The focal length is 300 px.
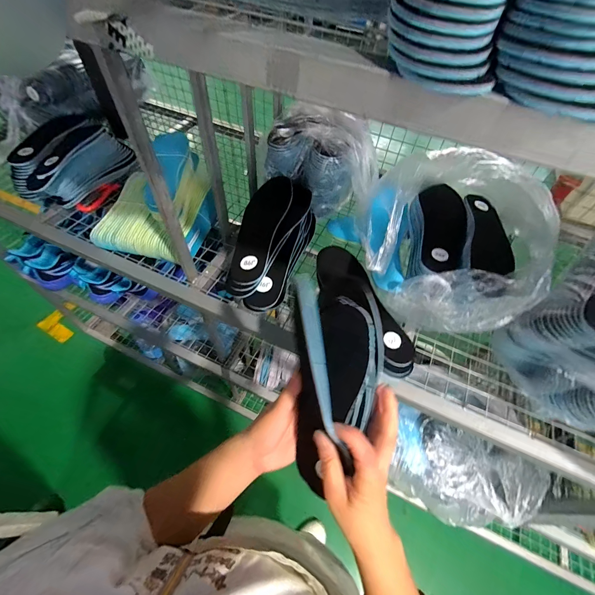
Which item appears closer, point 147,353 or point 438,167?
point 438,167

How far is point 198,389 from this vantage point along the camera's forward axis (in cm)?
114.2

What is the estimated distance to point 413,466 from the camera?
672 millimetres

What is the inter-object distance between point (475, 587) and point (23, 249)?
183.0 cm

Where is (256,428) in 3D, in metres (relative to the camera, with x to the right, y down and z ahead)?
(-0.044, 0.140, 0.322)

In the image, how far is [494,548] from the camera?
105.1 centimetres

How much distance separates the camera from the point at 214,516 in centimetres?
32.5

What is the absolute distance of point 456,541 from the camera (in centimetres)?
107.9

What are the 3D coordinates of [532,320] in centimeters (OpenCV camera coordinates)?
(30.2, 3.0, 38.6)

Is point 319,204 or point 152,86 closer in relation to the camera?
point 319,204

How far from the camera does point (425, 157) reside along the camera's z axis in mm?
443

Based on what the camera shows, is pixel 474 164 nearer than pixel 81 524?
No

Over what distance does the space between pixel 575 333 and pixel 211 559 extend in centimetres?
44.0

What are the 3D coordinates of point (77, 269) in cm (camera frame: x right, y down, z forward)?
(-63.7, -8.1, 87.0)

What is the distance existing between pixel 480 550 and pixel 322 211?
4.259 ft

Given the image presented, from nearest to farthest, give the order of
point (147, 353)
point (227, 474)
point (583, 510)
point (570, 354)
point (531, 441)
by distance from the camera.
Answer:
point (227, 474) < point (570, 354) < point (531, 441) < point (583, 510) < point (147, 353)

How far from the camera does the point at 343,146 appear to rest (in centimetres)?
52.3

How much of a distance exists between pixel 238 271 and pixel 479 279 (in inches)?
14.42

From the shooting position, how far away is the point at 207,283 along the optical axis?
53.9 cm

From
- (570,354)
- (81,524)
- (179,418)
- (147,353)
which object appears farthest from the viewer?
(179,418)

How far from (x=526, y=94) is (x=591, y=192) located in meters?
0.479

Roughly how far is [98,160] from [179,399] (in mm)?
949

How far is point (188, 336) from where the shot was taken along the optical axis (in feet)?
3.296
